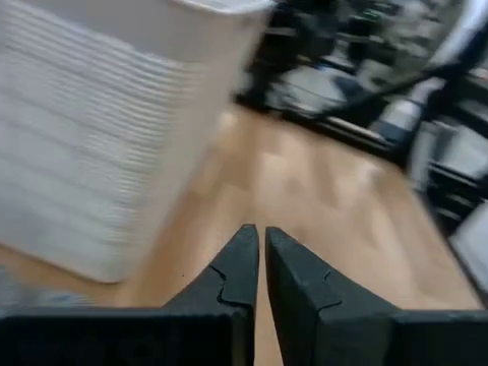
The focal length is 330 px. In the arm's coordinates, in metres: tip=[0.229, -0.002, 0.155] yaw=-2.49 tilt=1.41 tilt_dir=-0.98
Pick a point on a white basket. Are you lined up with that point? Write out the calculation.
White basket: at (64, 110)
Spot straight below the gripper: below the image
Gap right in the image ≈ -0.105 m
Gap up in the image ≈ 0.093 m
Image right, in the arm's axes = (cos(yaw), sin(yaw)) = (cos(-2.49), sin(-2.49)) = (-0.795, -0.606)
Image up, in the arm's axes = (-sin(yaw), cos(yaw)) = (0.606, -0.795)
Move = gap right · image right + gap up · image up = -0.105 · (-0.795, -0.606) + 0.093 · (0.606, -0.795) = (0.140, -0.010) m
Goal = tip + move = (0.229, -0.002) + (0.140, -0.010) = (0.369, -0.012) m
Length of the move = √(0.140² + (-0.010)²) = 0.140 m
Lined up (within 0.02 m)? 0.140 ≥ 0.02, so no
